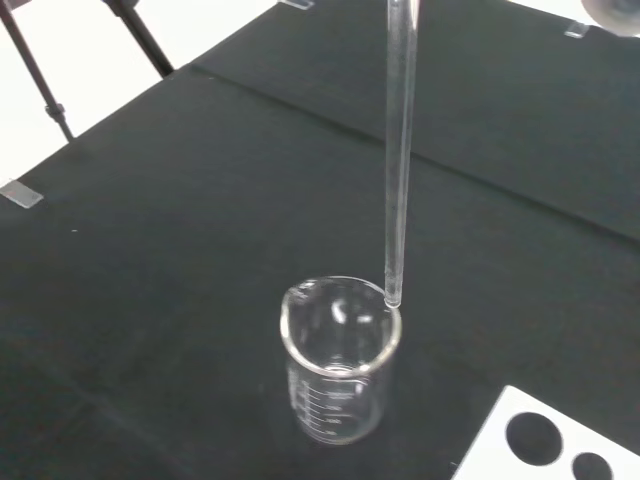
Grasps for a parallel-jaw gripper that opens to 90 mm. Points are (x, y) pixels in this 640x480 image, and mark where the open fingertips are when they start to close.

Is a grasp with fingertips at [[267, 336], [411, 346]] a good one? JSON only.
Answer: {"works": true}

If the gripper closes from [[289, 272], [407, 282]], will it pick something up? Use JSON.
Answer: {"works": false, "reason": "misses"}

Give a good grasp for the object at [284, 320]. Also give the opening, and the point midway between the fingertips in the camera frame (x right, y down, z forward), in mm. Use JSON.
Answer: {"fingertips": [[265, 343], [412, 350]], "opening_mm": 90, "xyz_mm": [10, 65, 375]}

